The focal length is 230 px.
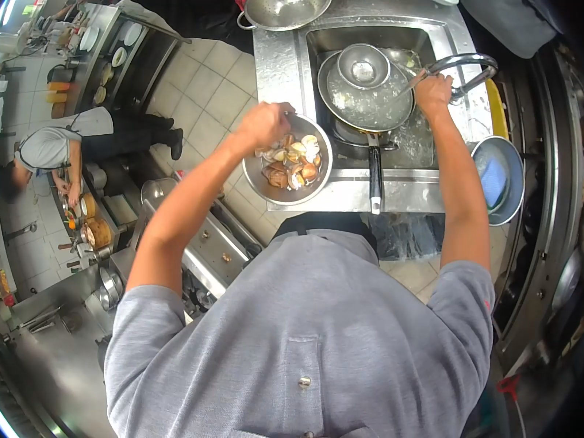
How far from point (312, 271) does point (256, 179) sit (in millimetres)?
293

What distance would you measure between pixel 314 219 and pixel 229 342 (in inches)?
39.53

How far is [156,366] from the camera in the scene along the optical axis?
157mm

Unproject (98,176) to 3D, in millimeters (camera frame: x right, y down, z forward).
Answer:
(-1598, -358, 1326)

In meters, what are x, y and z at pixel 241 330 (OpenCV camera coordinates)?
(-0.056, 0.130, 0.235)

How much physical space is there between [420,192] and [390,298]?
31.7 cm

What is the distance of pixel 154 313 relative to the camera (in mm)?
208

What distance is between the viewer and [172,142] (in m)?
1.644

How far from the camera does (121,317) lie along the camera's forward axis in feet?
0.624

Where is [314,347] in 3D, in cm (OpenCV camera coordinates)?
(2.6, 13.8, 21.4)

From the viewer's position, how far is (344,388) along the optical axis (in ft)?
0.543

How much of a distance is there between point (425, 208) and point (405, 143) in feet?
0.782

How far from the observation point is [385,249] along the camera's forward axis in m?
0.919

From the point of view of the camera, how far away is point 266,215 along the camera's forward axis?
1618 mm

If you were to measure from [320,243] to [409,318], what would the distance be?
25.9 cm

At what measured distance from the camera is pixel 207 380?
0.534ft

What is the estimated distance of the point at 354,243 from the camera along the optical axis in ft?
1.875
